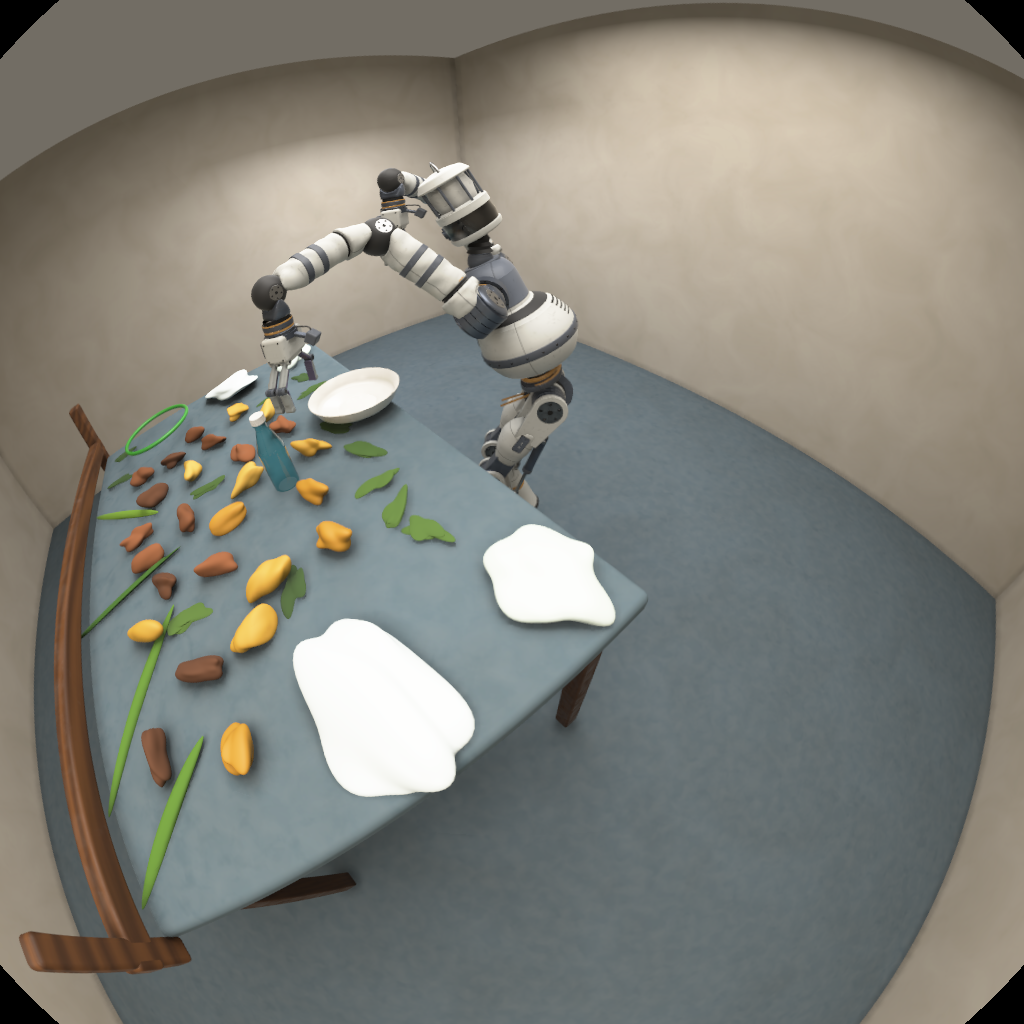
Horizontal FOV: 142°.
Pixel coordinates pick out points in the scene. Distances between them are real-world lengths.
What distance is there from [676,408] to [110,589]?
108.89 inches

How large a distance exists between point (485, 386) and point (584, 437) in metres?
0.817

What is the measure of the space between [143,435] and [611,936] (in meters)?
2.270

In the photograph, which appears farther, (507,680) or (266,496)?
(266,496)

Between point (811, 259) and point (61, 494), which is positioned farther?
point (61, 494)

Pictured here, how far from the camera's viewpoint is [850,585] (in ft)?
4.662

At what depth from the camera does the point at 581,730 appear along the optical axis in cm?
115.4

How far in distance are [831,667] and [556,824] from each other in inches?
46.24

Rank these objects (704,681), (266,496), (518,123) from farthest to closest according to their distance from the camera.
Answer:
1. (518,123)
2. (704,681)
3. (266,496)

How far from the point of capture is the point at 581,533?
5.622ft

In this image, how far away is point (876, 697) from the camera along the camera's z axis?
1052mm

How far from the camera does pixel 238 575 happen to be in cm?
67.2

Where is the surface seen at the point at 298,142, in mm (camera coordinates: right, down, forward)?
(-1548, -2679, 1835)

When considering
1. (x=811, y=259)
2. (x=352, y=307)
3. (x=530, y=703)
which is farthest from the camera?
(x=352, y=307)

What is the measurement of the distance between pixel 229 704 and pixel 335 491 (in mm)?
484

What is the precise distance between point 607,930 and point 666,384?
113.74 inches

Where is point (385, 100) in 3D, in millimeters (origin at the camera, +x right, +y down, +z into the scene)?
(-996, -3240, 1969)

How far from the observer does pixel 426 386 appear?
2.639 meters

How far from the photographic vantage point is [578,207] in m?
2.317

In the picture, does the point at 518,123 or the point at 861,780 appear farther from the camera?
the point at 518,123

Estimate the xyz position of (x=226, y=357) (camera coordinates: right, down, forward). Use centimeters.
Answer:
(-220.2, -119.2, 249.3)

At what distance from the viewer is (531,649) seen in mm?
574

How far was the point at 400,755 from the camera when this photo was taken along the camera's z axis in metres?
0.439
